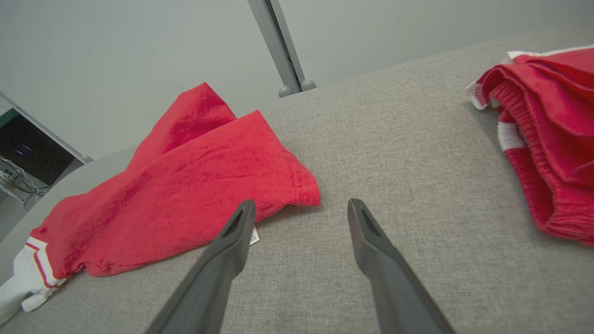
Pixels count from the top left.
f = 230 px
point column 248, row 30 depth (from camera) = 55.3cm.
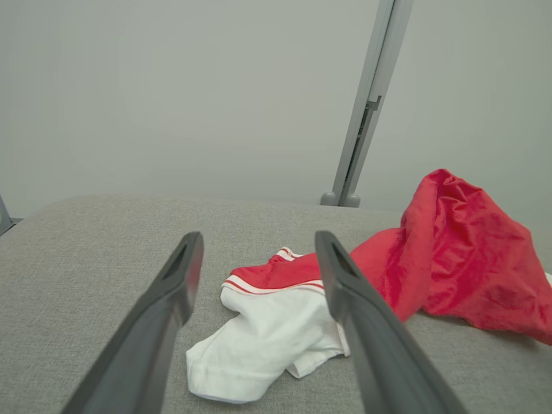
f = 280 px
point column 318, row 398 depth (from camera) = 19.1cm.
